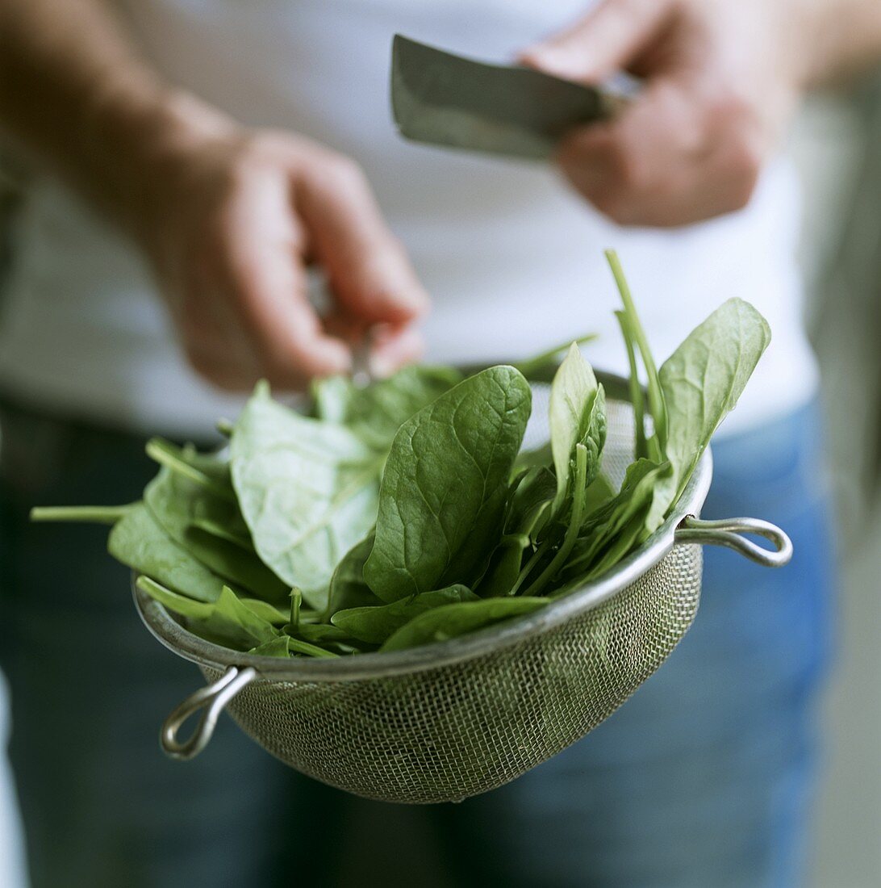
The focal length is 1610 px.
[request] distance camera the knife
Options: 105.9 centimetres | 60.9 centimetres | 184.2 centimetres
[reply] 60.9 centimetres
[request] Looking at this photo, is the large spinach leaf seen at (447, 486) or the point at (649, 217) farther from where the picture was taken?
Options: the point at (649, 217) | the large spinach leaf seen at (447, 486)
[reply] the point at (649, 217)
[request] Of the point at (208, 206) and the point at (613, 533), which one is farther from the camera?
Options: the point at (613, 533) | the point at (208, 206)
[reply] the point at (208, 206)
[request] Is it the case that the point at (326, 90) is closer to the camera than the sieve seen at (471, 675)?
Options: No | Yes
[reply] No
